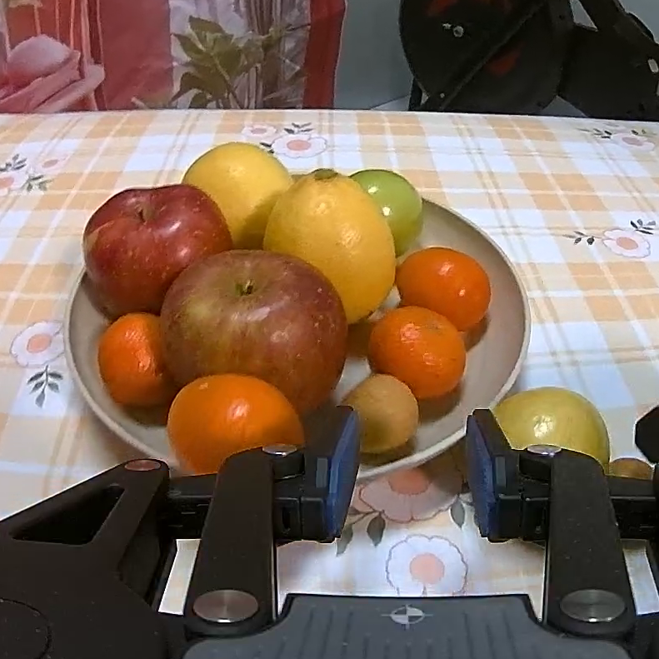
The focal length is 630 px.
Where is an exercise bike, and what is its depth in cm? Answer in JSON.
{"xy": [493, 39], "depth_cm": 133.1}
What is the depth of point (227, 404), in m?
0.163
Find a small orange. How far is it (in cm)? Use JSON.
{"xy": [414, 344], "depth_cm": 23.0}
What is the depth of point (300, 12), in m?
0.934
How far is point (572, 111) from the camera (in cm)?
148.2
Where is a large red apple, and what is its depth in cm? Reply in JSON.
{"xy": [243, 310], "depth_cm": 19.3}
